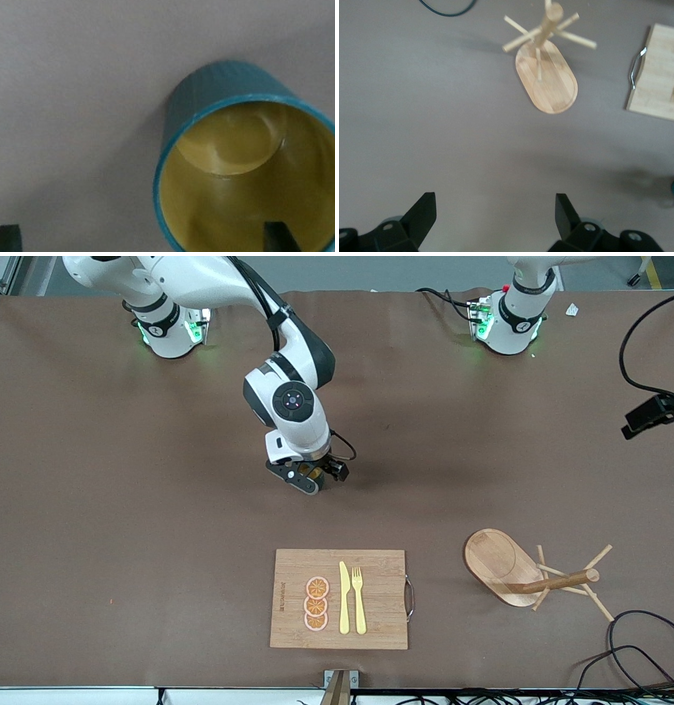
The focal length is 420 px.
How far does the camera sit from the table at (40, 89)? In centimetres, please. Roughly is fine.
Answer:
About 25cm
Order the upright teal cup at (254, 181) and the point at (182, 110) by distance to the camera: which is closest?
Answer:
The point at (182, 110)
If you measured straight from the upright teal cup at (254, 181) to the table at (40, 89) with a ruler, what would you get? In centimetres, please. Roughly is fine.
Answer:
About 14cm
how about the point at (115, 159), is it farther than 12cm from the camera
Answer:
Yes
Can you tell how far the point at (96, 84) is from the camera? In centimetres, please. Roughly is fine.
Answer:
About 25cm
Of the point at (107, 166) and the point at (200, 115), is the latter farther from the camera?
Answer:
No
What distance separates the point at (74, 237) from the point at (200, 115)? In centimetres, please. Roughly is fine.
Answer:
About 16cm
